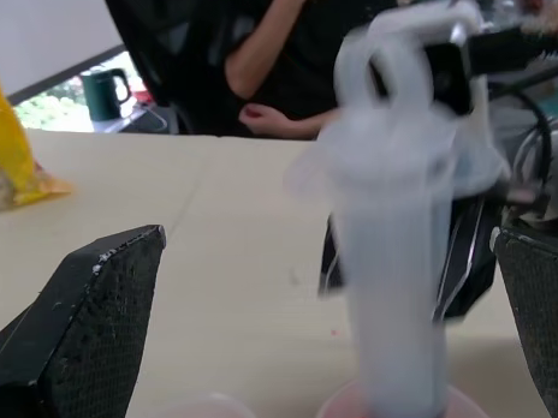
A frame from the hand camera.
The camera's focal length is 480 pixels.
<question>how far away is the spot at pixel (550, 145) from the camera in this shot
Reply in plain English.</question>
<answer>From the lens, the spot at pixel (550, 145) is about 27.7 cm away.</answer>
<question>how far away is the spot at pixel (373, 411) from the camera in this shot
Reply in plain English.</question>
<answer>From the lens, the spot at pixel (373, 411) is about 20.2 cm away.</answer>
<question>how far away is the spot at pixel (405, 19) from the camera in this shot
Reply in plain English.</question>
<answer>From the lens, the spot at pixel (405, 19) is about 19.8 cm away.</answer>
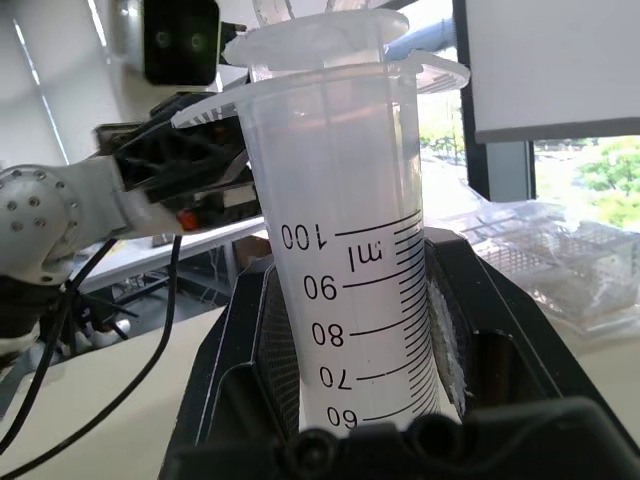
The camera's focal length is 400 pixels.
<question>how far away is the spot at pixel (345, 53) from the camera in this shot
Reply in plain English.</question>
<answer>From the lens, the spot at pixel (345, 53) is about 7.2 cm away.</answer>
<question>how far away is the spot at pixel (416, 204) from the camera in this shot
Reply in plain English.</question>
<answer>From the lens, the spot at pixel (416, 204) is about 7.7 cm away.</answer>
<question>how far away is the spot at pixel (342, 369) from the camera in this shot
Reply in plain English.</question>
<answer>From the lens, the spot at pixel (342, 369) is about 8.1 cm away.</answer>
